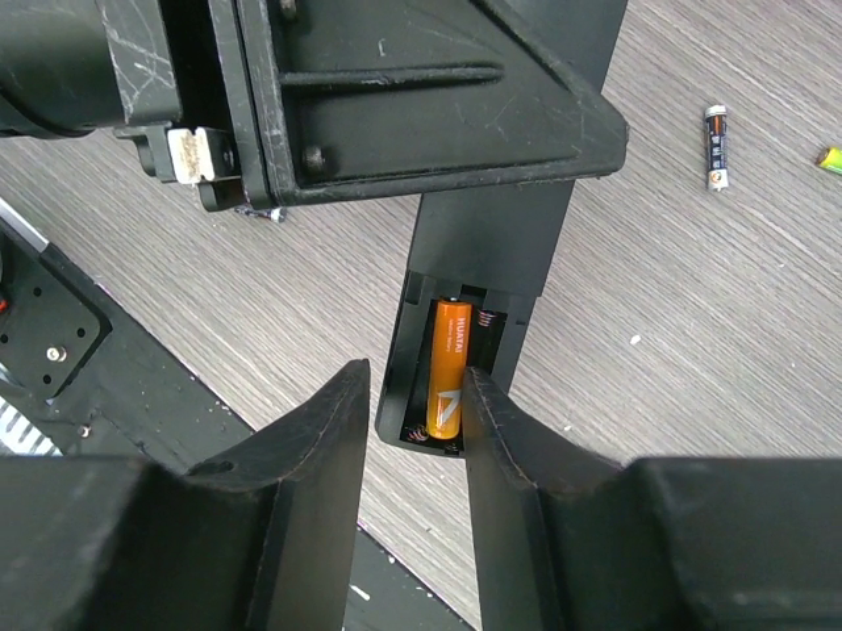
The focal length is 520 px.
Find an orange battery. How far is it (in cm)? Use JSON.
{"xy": [451, 329], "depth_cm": 14.1}
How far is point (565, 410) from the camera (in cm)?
28.9
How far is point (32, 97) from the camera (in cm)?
10.7
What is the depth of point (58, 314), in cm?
32.6
